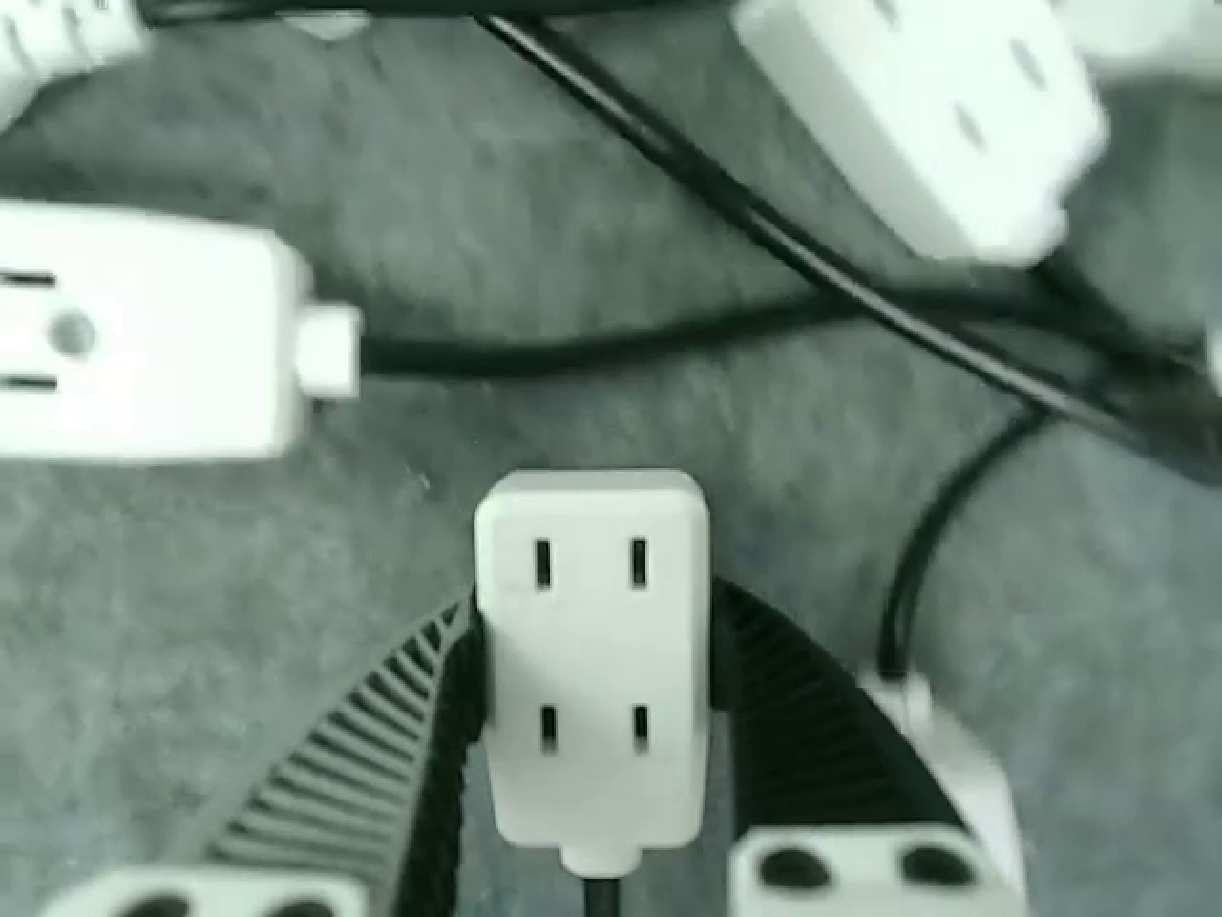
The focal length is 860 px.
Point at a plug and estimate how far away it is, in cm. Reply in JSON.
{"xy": [592, 558], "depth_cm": 10.9}
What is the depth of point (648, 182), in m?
0.131
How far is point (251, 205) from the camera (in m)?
0.123
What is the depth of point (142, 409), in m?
0.105
